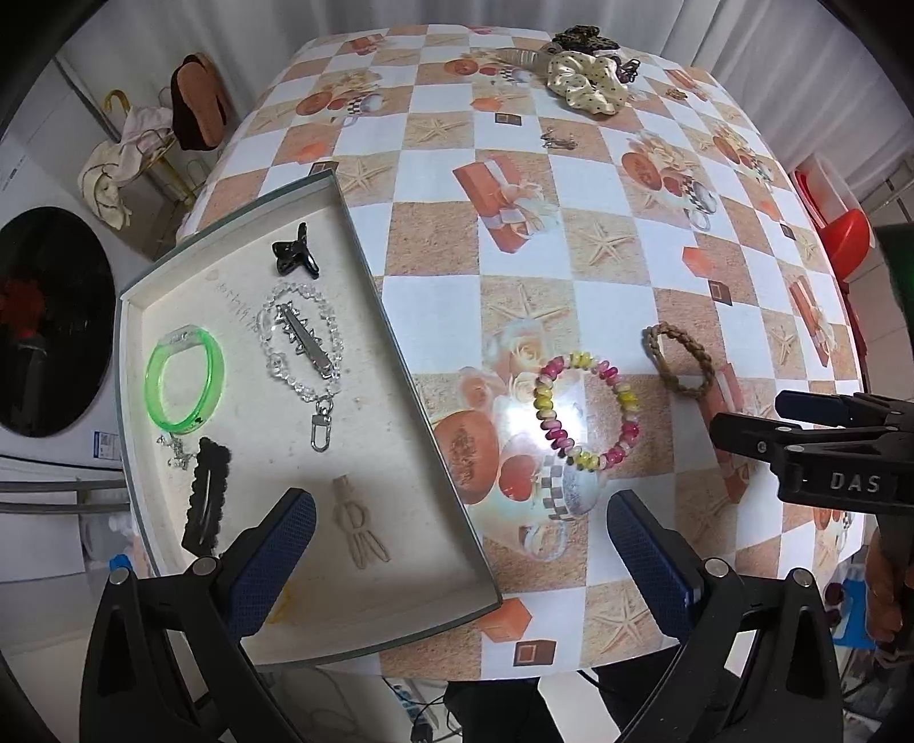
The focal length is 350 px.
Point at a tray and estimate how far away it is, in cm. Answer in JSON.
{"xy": [335, 610], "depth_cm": 17.3}
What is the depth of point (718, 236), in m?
0.239
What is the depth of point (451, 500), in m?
0.190
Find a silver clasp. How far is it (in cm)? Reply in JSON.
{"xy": [325, 403], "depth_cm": 19.7}
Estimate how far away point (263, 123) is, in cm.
26.0
